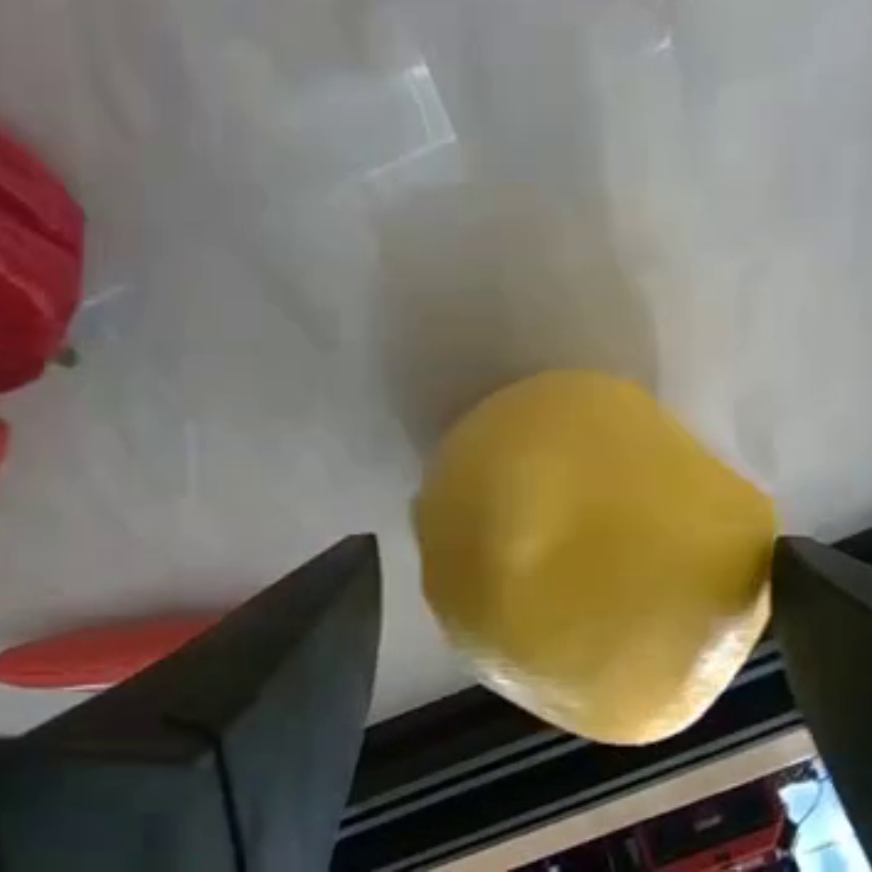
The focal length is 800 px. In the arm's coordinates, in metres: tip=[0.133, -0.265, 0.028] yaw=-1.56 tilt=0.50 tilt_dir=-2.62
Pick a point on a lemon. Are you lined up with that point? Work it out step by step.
Lemon: at (592, 530)
Spot straight below the gripper: (581, 566)
Error right in the picture ~ 0.000 m
Error up in the picture ~ 0.010 m
Picture right, in the arm's axes = (cos(yaw), sin(yaw)) = (cos(-1.56), sin(-1.56)) = (0.011, -1.000)
Picture up, in the arm's axes = (-sin(yaw), cos(yaw)) = (1.000, 0.011)
Move = error right * picture right + error up * picture up = 0.000 * (0.011, -1.000) + 0.010 * (1.000, 0.011) = (0.010, 0.000) m
New position = tip + move = (0.133, -0.265) + (0.010, 0.000) = (0.143, -0.265) m
Length of the move = sqrt(0.010**2 + 0.000**2) = 0.010 m
Lined up (within 0.02 m)? 0.010 < 0.02, so yes
